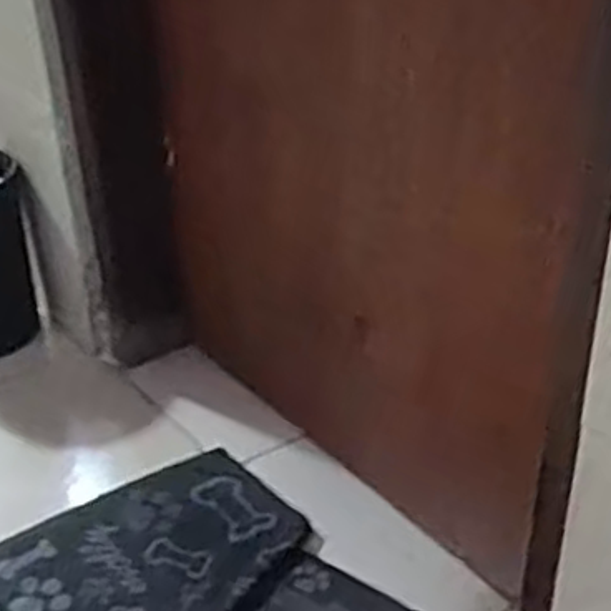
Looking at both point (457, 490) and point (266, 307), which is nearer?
point (457, 490)

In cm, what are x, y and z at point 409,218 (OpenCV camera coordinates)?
(11.0, -9.1, 117.6)

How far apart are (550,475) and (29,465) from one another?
3.256ft

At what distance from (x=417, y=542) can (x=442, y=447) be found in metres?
0.120

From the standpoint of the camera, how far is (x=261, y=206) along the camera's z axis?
1.377m

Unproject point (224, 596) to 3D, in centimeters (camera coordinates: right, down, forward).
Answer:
(-9.4, 34.3, 122.0)

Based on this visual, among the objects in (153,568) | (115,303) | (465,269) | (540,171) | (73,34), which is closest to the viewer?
(540,171)

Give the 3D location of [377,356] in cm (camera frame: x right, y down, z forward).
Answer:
(8.7, 6.3, 129.9)

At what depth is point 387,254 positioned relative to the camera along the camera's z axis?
1.222 m

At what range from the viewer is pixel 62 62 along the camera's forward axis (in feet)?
4.858

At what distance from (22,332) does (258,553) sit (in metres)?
0.740

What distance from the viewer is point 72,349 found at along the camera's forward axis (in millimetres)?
1835

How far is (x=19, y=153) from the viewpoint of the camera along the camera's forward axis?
1.793 meters

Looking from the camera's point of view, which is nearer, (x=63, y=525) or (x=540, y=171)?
(x=540, y=171)

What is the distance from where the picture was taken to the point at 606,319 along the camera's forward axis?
75.6 centimetres

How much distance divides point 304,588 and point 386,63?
587 mm

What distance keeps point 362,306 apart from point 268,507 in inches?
11.44

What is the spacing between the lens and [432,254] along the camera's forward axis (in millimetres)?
1168

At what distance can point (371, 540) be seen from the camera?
1276mm

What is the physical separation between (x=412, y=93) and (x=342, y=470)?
529 millimetres

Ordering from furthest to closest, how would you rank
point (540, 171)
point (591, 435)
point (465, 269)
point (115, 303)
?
1. point (115, 303)
2. point (465, 269)
3. point (540, 171)
4. point (591, 435)

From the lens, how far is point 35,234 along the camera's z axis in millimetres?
1776

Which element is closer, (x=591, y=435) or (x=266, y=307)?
(x=591, y=435)
